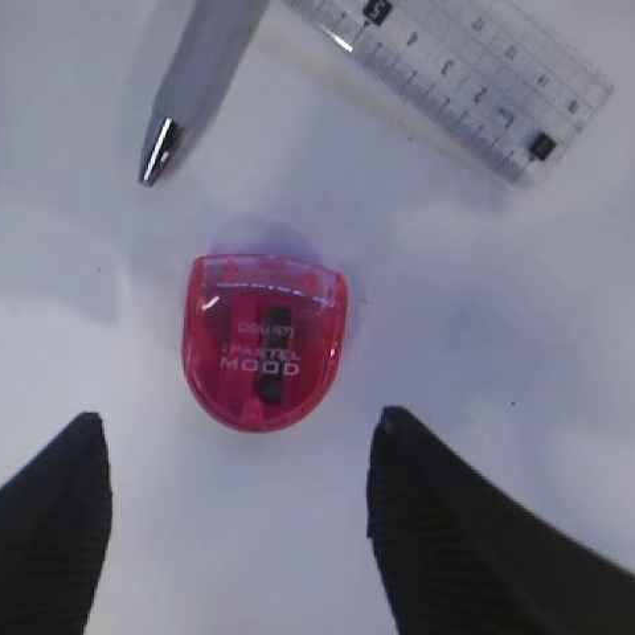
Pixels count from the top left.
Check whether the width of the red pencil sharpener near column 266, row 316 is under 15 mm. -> No
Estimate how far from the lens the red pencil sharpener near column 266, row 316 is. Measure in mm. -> 145 mm
